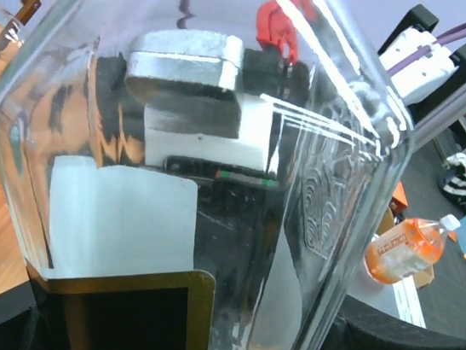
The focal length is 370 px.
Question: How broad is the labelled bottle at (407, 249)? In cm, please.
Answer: Close to 10.6 cm.

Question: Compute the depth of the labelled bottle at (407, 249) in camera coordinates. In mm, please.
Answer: 768 mm.

